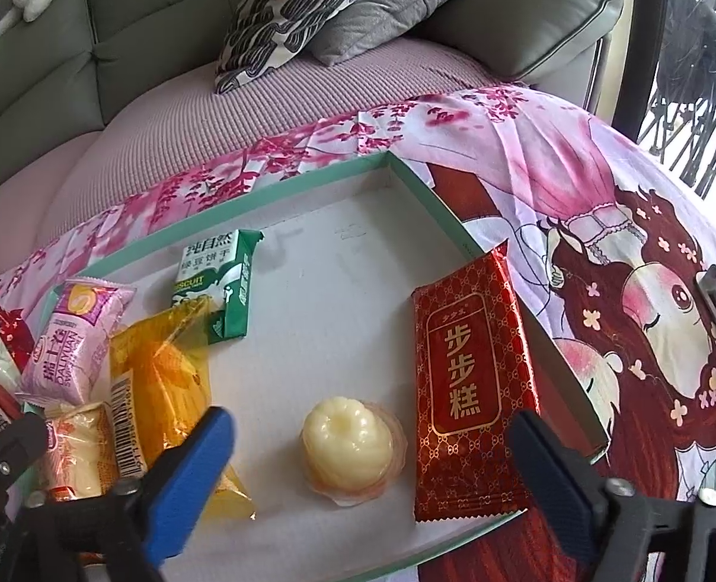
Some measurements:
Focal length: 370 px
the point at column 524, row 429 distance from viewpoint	9.2 cm
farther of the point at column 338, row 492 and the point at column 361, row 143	The point at column 361, row 143
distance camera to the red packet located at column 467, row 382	13.8 cm
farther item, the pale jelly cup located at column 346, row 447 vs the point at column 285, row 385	The point at column 285, row 385
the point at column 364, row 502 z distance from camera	13.7 cm
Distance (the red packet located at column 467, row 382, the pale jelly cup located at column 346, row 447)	5.4 cm
